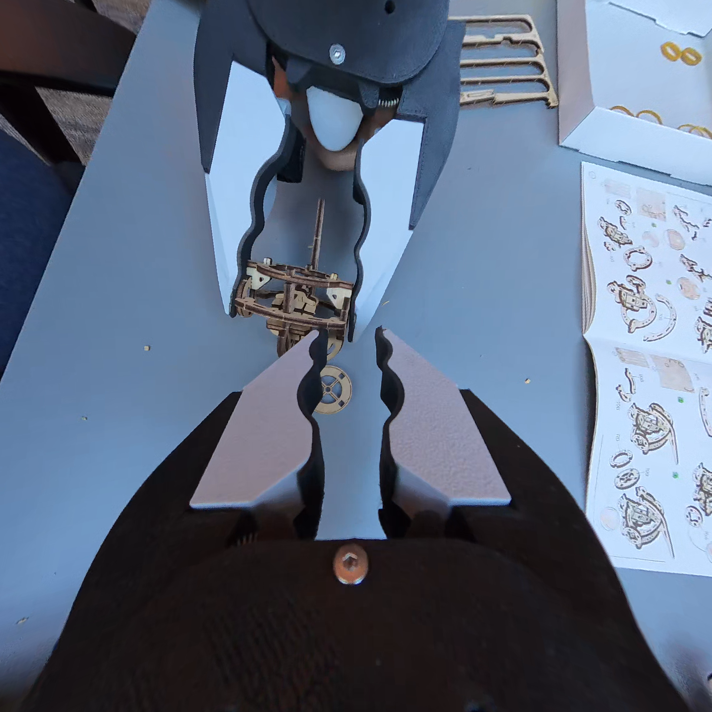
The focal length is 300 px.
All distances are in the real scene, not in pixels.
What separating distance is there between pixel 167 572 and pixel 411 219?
142 millimetres

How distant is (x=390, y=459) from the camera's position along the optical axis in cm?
7.3

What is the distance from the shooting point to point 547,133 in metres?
0.251

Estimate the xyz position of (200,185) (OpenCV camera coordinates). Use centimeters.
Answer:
(-10.2, -11.2, 19.6)

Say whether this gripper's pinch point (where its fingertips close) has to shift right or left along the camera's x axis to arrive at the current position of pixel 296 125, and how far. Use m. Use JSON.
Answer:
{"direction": "left", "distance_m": 0.032}

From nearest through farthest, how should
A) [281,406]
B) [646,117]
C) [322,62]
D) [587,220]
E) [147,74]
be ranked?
[281,406] → [322,62] → [147,74] → [587,220] → [646,117]

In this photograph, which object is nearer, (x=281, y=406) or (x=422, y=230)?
(x=281, y=406)

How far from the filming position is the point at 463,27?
11.1cm

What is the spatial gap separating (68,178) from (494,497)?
443 mm

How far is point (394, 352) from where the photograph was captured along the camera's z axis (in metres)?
0.112

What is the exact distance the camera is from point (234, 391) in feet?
0.576

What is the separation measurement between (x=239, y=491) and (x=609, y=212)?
0.327 meters

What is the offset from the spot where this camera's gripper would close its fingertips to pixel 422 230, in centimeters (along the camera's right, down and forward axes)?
(5.0, -7.7, 6.3)

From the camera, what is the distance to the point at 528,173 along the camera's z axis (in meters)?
0.240

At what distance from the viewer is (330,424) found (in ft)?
0.594

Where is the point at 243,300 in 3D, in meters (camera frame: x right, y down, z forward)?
(-0.054, -0.026, 0.142)

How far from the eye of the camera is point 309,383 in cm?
10.1

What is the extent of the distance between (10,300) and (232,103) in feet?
0.630

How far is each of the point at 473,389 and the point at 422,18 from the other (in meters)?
0.179

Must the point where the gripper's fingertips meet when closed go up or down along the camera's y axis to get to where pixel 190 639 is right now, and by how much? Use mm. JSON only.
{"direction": "down", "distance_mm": 53}

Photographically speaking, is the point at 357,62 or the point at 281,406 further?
the point at 357,62

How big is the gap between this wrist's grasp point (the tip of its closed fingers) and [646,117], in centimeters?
35.4

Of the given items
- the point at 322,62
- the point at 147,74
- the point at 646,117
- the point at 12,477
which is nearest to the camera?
the point at 322,62

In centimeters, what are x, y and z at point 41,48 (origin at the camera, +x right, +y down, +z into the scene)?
(-28.8, -28.1, 27.3)

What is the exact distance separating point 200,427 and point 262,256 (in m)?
0.142

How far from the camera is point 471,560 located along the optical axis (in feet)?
0.165

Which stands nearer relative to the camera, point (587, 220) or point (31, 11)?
point (587, 220)
